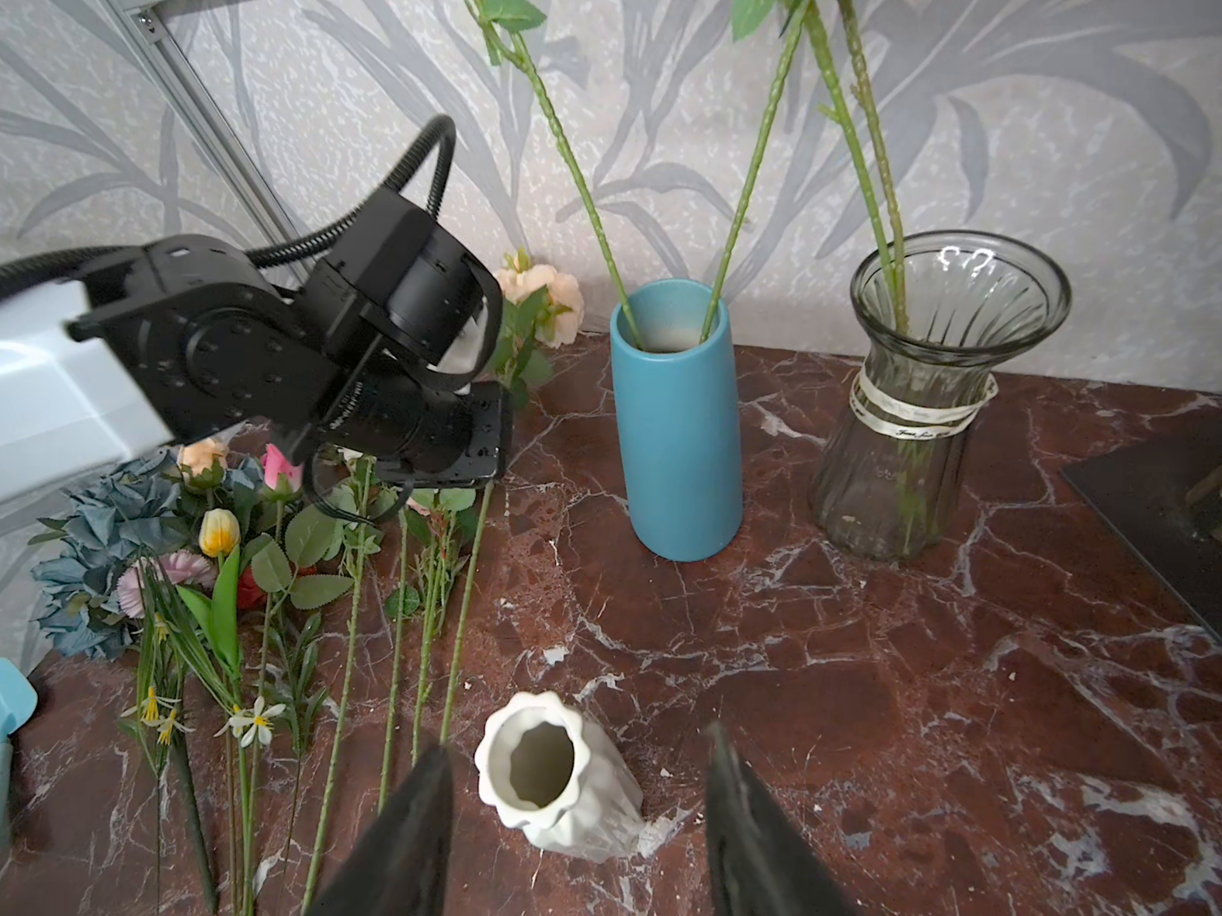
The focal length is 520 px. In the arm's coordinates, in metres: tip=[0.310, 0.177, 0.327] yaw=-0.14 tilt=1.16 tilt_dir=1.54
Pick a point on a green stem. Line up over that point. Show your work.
Green stem: at (791, 43)
Going straight down, the gripper lands at: (694, 881)
Offset right in the image ~ 0.104 m
Offset up in the image ~ 0.282 m
Image right, in the arm's axes = (cos(yaw), sin(yaw)) = (cos(-0.14), sin(-0.14)) = (0.990, -0.140)
Image up, in the arm's axes = (-sin(yaw), cos(yaw)) = (0.140, 0.990)
Move = offset right * image right + offset up * image up = 0.104 * (0.990, -0.140) + 0.282 * (0.140, 0.990) = (0.142, 0.265) m
New position = tip + move = (0.310, 0.177) + (0.142, 0.265) = (0.452, 0.442) m
Distance to move = sqrt(0.142**2 + 0.265**2) = 0.301 m
Lined up already (within 0.02 m)? 0.301 >= 0.02, so no
